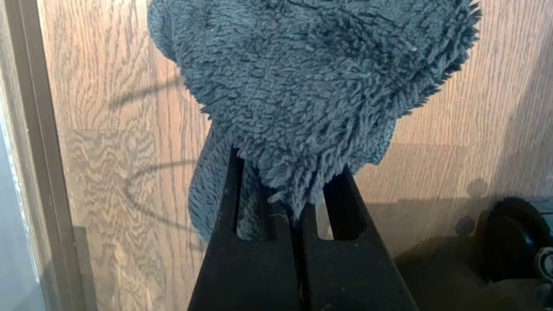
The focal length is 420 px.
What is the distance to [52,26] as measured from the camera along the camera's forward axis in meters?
0.43

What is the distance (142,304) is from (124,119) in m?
0.29

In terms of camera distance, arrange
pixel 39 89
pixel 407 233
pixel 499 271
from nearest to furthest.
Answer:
pixel 39 89
pixel 499 271
pixel 407 233

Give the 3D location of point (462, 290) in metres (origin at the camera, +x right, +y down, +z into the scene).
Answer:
(0.188, 0.137, 0.452)

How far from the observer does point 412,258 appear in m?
0.60

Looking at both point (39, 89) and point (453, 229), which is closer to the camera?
point (39, 89)

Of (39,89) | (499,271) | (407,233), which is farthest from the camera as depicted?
(407,233)

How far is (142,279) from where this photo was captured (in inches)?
23.50

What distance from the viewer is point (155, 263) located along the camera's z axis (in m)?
0.58

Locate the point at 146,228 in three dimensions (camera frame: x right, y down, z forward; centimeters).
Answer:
(-17.6, 9.8, 55.9)

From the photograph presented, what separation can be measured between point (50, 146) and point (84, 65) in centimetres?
10.5

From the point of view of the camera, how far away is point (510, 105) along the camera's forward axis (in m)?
0.51

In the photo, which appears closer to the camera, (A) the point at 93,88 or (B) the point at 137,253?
(A) the point at 93,88

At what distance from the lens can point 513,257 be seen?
497 mm

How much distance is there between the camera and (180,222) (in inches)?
21.98

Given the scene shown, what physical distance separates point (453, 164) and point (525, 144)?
8.7 centimetres

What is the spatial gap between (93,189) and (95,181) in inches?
0.51

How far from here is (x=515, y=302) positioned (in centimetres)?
37.9

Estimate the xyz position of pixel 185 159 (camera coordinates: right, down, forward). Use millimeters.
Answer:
(-114, 5, 517)

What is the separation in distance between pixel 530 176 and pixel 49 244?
1.974 ft

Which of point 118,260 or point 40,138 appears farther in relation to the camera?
point 118,260

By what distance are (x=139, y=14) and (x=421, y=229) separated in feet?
1.47

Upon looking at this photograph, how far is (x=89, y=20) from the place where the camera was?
16.91 inches
